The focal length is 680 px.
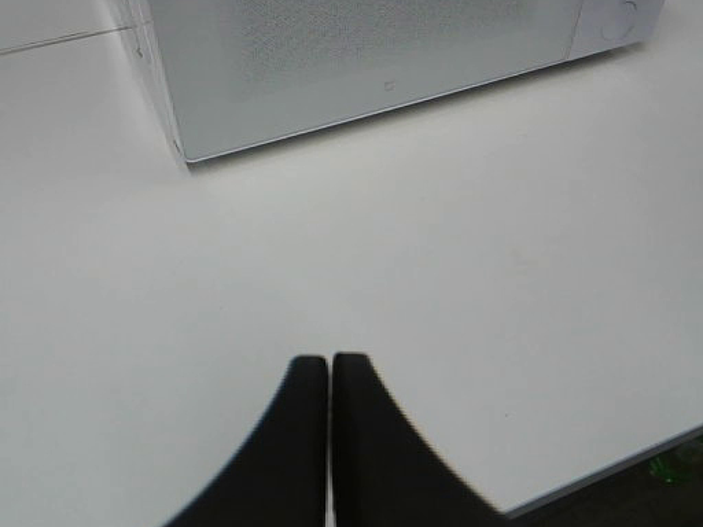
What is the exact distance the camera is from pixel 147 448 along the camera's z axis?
15.04 inches

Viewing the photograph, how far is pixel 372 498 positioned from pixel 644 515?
113.4cm

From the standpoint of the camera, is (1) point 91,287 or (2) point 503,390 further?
(1) point 91,287

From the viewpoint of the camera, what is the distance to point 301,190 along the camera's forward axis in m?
0.52

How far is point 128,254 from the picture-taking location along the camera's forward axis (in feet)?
1.56

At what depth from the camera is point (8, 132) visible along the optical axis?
22.08 inches

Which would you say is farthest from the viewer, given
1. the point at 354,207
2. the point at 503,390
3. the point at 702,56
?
the point at 702,56

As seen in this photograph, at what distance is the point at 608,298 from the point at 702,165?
6.41 inches

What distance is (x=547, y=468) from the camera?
37.6 centimetres

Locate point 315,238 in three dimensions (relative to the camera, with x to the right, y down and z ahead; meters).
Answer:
(-0.026, -0.018, 0.483)

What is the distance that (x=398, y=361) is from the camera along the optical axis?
0.42 metres

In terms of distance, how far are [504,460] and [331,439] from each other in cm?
30.3

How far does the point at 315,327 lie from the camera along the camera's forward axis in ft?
1.43

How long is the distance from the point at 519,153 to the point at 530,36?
10.5 cm

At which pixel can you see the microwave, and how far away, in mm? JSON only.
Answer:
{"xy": [371, 24], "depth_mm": 490}

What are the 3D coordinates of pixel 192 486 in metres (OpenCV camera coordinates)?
(-0.085, 0.119, 0.369)

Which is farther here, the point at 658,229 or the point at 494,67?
the point at 494,67

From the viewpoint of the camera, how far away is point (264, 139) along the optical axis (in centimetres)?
52.6
